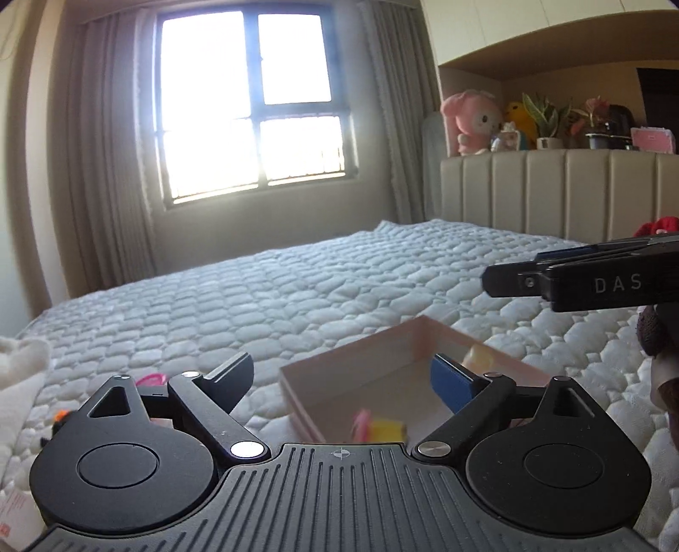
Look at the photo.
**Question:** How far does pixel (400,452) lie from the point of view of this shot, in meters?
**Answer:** 0.060 meters

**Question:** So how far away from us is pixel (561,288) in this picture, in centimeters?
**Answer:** 9.3 centimeters

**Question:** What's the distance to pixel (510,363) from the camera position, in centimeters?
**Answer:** 26.8 centimeters

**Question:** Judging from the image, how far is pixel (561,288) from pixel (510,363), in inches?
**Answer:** 8.3 inches

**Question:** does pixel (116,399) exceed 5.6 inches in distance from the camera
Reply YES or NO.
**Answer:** NO

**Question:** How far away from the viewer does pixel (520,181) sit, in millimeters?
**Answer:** 1072 millimeters

